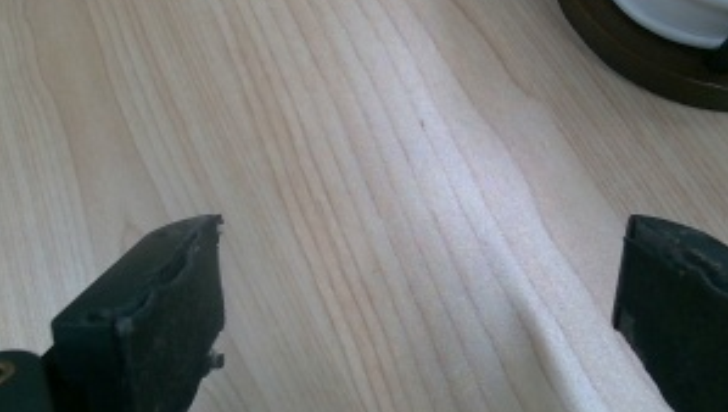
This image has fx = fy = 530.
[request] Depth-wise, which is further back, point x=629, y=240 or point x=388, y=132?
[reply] When point x=629, y=240 and point x=388, y=132 are compared by camera distance, the farther is point x=388, y=132.
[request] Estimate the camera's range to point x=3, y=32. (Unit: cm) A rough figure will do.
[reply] In this image, the depth of point x=3, y=32 is roughly 19 cm.
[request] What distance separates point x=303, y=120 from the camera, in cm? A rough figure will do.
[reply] The range from the camera to point x=303, y=120 is 17 cm.
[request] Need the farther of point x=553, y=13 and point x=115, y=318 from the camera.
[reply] Of point x=553, y=13 and point x=115, y=318, the camera is farther from point x=553, y=13.
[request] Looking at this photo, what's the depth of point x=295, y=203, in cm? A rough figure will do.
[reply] Along the camera's viewing axis, point x=295, y=203 is 16 cm out.
